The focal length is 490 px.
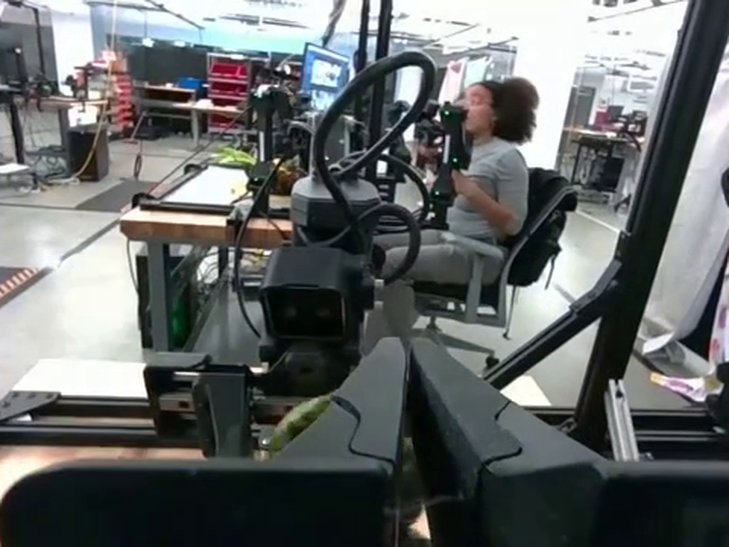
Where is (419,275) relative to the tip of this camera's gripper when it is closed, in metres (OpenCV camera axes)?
(0.207, -0.011, 1.829)

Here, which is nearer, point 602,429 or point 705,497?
point 705,497

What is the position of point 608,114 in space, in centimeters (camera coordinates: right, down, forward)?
(240.4, -156.6, 481.0)

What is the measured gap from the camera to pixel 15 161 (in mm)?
4660

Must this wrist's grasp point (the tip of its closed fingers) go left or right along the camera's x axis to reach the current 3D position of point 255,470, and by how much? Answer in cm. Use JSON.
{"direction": "left", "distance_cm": 1.9}

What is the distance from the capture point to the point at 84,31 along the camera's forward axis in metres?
4.660

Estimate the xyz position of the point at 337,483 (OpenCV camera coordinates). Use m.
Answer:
(-0.002, 0.015, 0.035)

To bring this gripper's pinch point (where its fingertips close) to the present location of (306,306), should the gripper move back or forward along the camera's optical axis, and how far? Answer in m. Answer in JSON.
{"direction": "forward", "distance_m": 0.154}

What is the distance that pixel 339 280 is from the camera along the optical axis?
257mm

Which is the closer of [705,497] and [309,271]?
[705,497]

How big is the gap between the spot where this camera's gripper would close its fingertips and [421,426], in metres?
0.022

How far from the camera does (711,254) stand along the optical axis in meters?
2.435

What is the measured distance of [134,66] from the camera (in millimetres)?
4922

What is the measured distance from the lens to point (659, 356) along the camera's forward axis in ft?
8.949

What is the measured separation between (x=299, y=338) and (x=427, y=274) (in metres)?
1.679

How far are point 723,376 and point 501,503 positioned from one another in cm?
80.6

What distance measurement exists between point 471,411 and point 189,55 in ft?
18.699

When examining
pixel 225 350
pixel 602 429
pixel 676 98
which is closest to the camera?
pixel 676 98

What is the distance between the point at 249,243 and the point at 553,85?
4.099 meters

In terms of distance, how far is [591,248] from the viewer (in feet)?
14.463

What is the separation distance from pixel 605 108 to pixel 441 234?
3.856m

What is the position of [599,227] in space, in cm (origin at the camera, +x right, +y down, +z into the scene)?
(243.0, -48.0, 505.7)

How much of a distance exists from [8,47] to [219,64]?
182.7 centimetres

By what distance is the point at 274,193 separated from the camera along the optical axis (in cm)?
179.5

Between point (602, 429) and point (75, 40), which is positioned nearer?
point (602, 429)

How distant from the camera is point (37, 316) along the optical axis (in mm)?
2506

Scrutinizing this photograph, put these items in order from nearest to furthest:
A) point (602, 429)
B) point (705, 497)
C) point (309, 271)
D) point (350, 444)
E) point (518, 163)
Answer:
point (705, 497)
point (350, 444)
point (309, 271)
point (602, 429)
point (518, 163)
